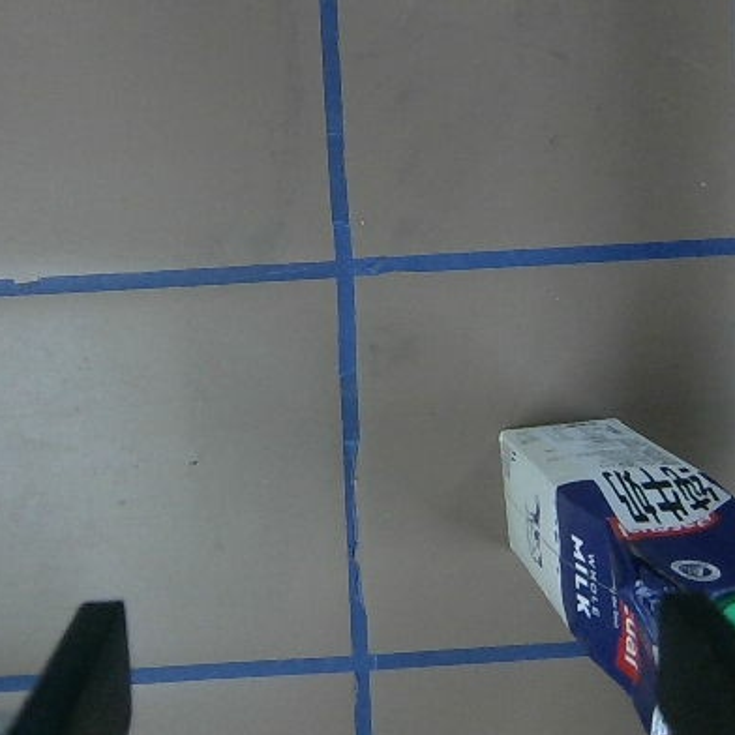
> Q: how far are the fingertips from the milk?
22.9 cm
